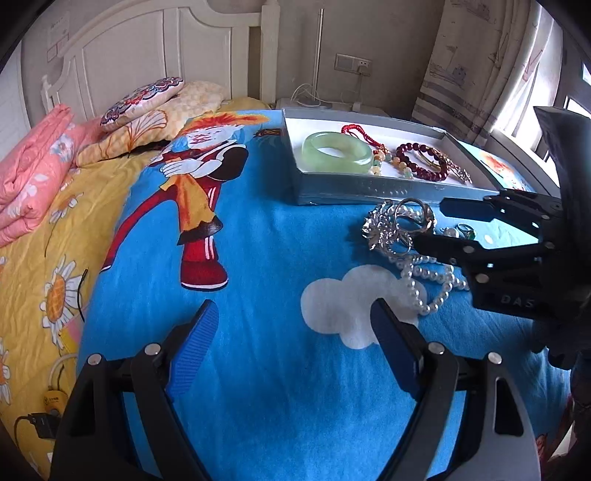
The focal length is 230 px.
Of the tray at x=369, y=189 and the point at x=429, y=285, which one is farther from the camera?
tray at x=369, y=189
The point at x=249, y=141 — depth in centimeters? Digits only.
26
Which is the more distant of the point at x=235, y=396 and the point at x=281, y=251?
point at x=281, y=251
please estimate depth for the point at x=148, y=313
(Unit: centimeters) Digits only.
12
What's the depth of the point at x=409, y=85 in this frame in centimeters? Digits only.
82
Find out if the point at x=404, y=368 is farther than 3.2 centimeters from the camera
yes
